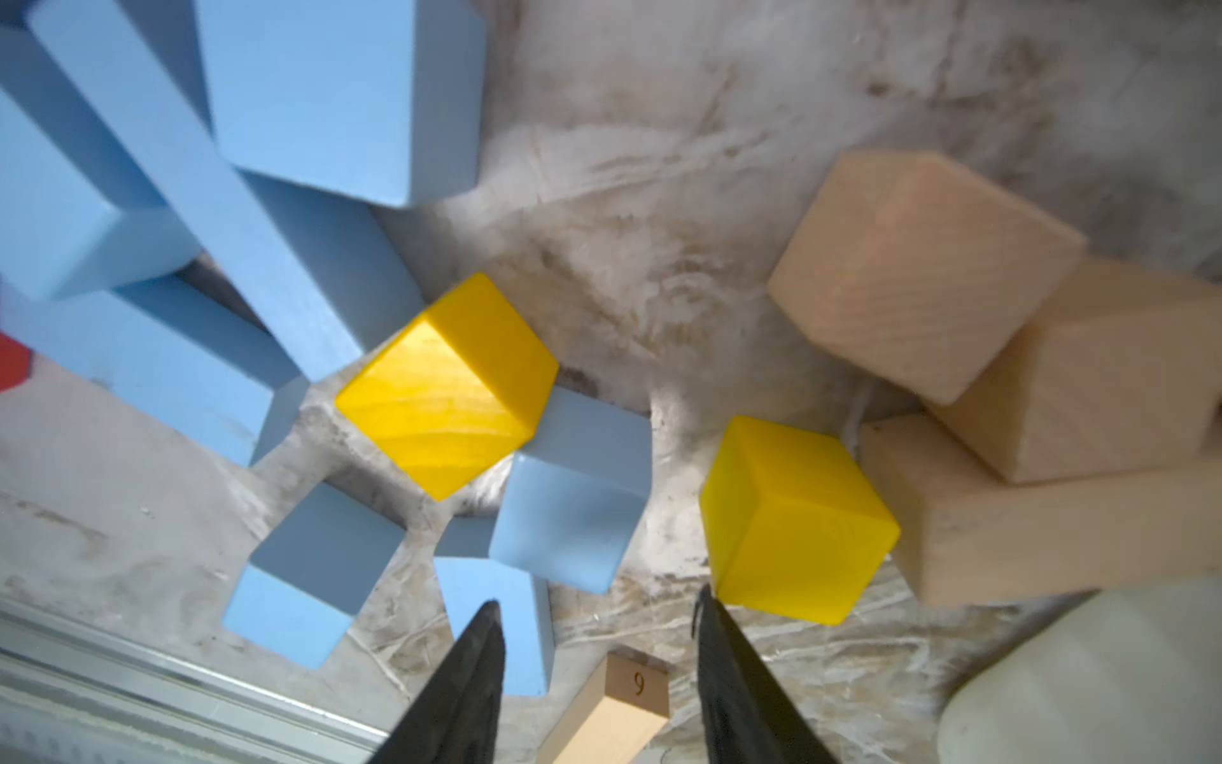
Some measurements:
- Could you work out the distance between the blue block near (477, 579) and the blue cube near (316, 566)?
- About 1.7in.
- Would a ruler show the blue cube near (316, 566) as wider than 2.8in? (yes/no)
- No.
